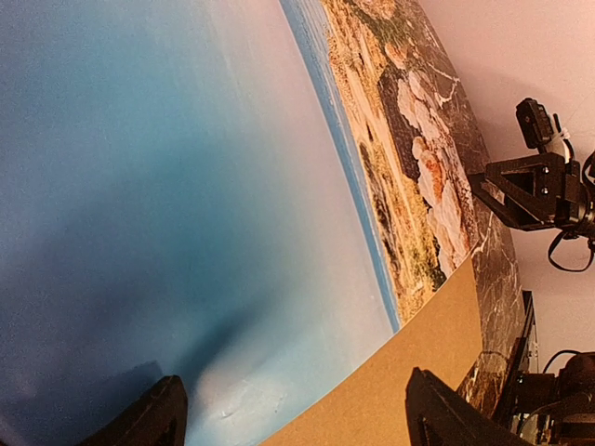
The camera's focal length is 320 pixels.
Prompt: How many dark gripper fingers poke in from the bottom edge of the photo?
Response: Two dark fingers poke in from the bottom edge.

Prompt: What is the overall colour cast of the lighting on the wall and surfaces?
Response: Warm and slightly pinkish

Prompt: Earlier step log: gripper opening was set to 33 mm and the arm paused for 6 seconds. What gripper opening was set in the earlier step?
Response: 33 mm

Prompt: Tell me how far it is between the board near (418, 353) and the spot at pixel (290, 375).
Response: About 114 mm.

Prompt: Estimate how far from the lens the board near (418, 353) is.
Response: The depth is 198 mm.

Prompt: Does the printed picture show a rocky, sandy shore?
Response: Yes, it shows a shore with rocks and sand.

